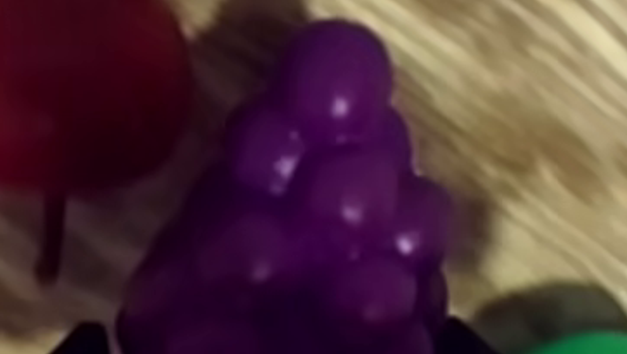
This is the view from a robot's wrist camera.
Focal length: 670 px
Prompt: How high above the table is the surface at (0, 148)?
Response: About 4.6 cm

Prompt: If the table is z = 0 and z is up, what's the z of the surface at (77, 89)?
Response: About 4.5 cm

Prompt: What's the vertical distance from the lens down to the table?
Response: About 14.5 cm

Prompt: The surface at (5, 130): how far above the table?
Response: About 4.6 cm

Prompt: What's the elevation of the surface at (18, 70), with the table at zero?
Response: About 4.5 cm

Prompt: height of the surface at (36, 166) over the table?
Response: About 4.6 cm

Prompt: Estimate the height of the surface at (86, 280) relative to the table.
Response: About 0.0 cm

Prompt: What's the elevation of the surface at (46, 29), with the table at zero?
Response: About 4.3 cm

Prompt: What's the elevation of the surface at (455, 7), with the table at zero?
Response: About 0.0 cm

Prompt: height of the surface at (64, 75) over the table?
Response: About 4.5 cm

